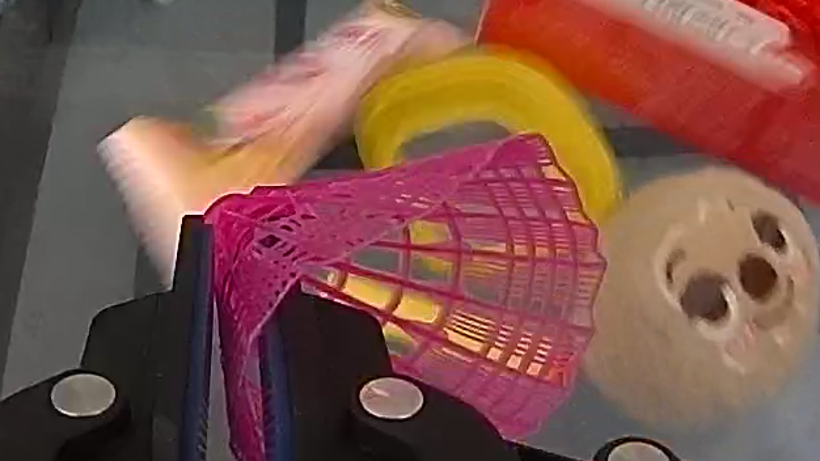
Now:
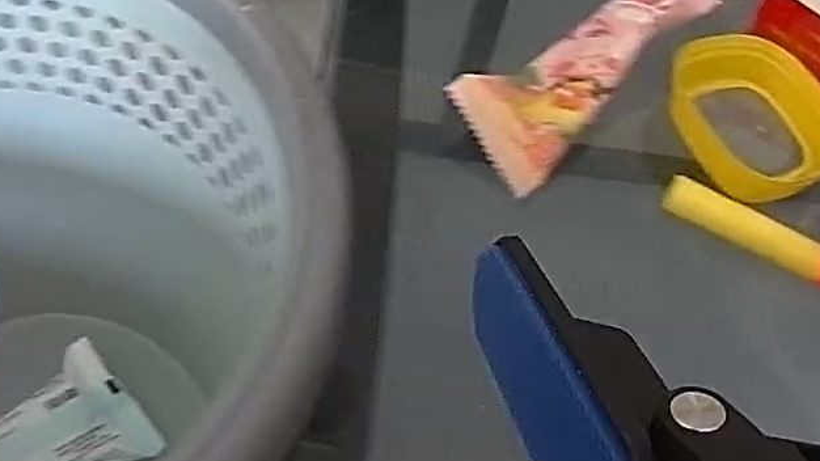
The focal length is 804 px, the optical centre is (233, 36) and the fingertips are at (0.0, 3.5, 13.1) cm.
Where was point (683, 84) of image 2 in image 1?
[384, 130]
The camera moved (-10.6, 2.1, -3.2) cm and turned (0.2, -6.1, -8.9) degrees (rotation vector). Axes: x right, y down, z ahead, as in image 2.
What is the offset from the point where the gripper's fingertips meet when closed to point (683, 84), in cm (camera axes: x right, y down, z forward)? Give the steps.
Match in image 1: (384, 130)
Lens distortion: too large to triangulate
Depth by eye ≈ 26.5 cm
Right of the camera ≈ 16.7 cm
Down from the camera ≈ 1.8 cm
From the fingertips = (right, down, depth) - fingertips = (16.7, 1.8, 26.5) - (0.0, 3.5, 13.1) = (16.7, -1.7, 13.4) cm
Would closing now pinch that exact spot? no
